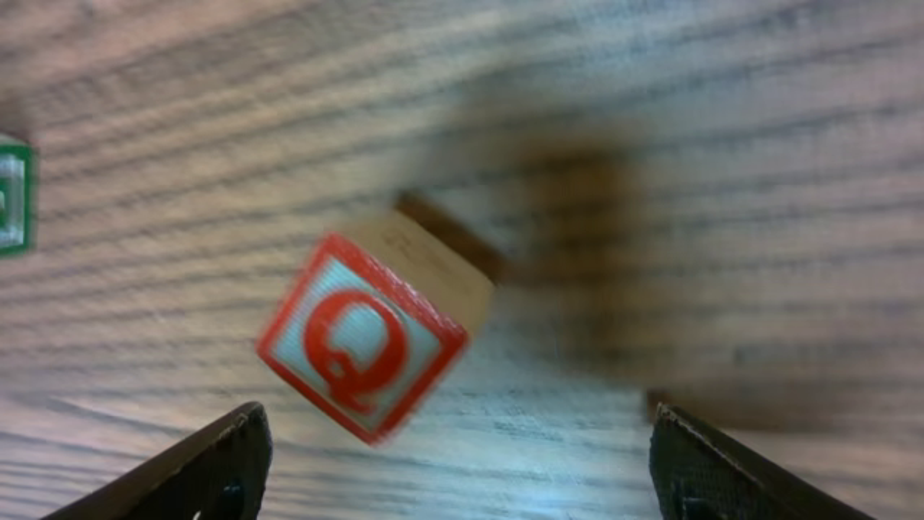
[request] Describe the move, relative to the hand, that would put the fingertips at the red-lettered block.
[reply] Left by 1.2 cm, up by 3.0 cm, back by 0.6 cm.
